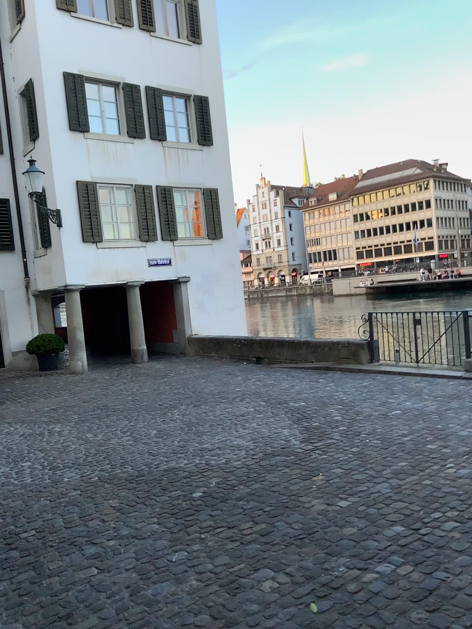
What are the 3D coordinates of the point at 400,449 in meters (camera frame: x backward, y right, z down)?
(-4.68, 1.48, 1.27)

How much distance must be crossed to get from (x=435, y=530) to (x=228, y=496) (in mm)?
1510

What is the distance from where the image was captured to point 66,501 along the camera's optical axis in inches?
164

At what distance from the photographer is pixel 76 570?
306 centimetres

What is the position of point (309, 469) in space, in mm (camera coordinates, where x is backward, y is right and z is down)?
(-4410, 632, 1366)

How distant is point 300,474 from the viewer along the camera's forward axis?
4.31 metres

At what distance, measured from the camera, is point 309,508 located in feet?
11.9

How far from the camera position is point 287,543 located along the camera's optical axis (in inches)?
123

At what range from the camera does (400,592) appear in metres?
2.54

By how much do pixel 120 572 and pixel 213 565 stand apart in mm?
539

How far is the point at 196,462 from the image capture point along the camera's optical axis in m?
4.85

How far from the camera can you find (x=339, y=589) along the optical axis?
260 cm

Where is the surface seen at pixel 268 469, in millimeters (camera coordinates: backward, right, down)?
(-4488, 284, 1391)

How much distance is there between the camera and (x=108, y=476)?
4.68 meters
